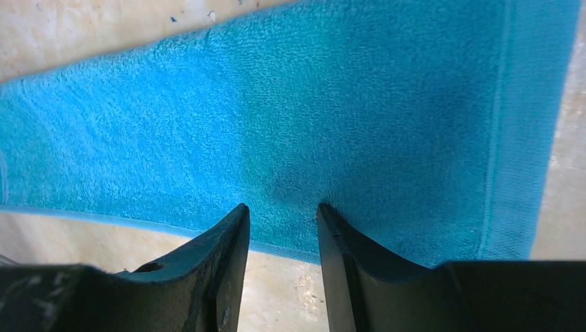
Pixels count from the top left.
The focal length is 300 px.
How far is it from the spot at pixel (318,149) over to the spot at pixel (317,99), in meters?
0.023 m.
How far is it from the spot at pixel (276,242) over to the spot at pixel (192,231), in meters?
0.067 m.
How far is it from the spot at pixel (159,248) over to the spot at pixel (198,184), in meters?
0.103 m.
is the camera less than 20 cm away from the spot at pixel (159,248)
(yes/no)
No.
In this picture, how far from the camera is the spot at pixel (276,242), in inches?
6.9 in.
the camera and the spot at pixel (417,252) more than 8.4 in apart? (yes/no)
No.
